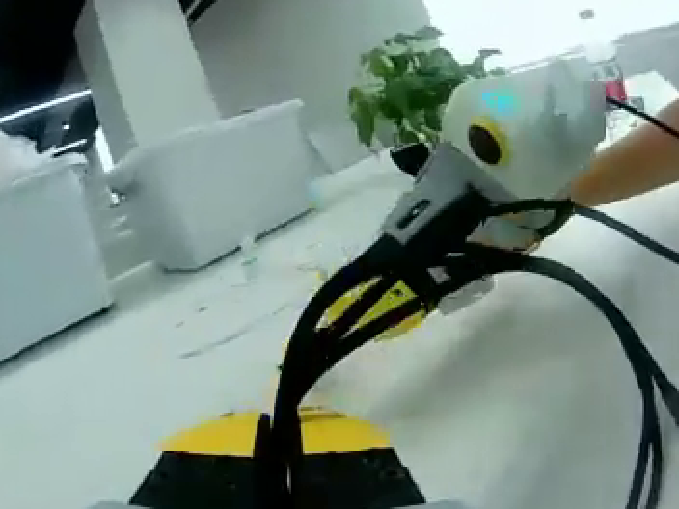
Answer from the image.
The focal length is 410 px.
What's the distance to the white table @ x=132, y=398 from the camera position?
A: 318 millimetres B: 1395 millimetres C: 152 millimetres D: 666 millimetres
A
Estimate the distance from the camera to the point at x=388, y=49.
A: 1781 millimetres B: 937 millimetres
B
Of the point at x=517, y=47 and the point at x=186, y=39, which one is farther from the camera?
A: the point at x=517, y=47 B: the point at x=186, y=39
B
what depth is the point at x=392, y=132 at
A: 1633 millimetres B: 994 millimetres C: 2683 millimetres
B
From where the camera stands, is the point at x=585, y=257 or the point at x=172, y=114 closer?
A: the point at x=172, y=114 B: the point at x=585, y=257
B
